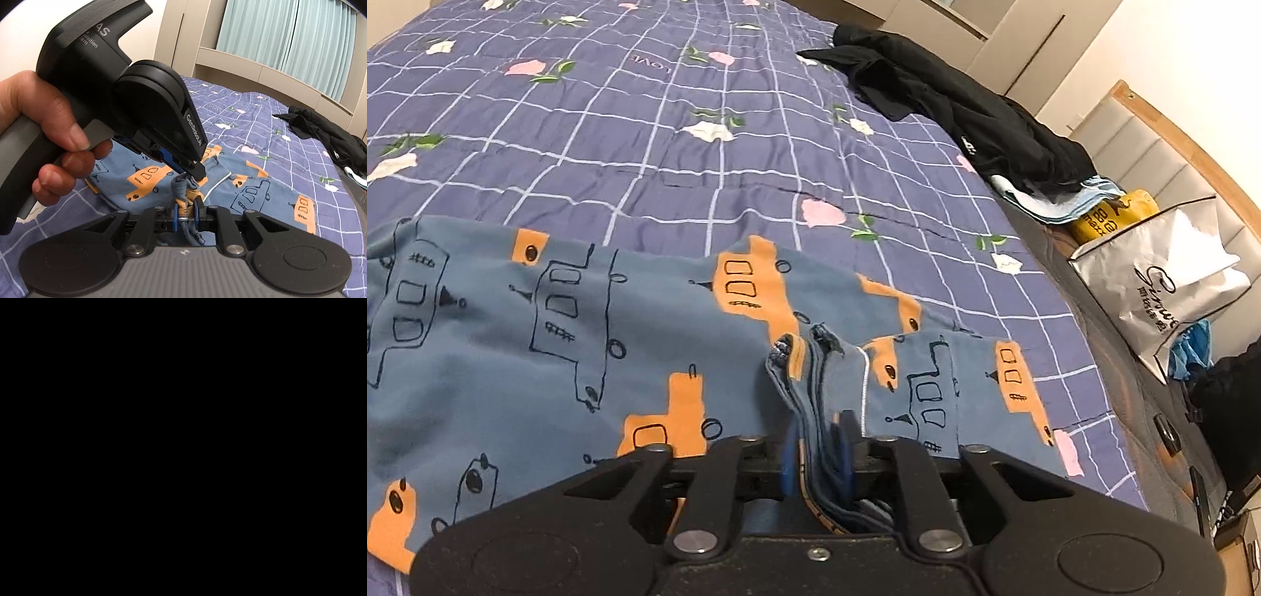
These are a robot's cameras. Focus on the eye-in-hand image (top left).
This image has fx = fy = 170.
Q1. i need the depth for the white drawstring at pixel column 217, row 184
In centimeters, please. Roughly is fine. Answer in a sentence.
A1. The depth of the white drawstring at pixel column 217, row 184 is 21 centimeters.

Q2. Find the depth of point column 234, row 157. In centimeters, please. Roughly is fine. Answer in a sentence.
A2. Point column 234, row 157 lies at roughly 28 centimeters from the camera.

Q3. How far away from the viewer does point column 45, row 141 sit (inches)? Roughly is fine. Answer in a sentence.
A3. Point column 45, row 141 has a depth from the camera of 3 inches.

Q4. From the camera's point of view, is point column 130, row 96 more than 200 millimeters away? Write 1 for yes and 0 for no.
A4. 0

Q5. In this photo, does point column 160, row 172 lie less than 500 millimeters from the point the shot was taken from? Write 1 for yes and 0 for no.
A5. 1

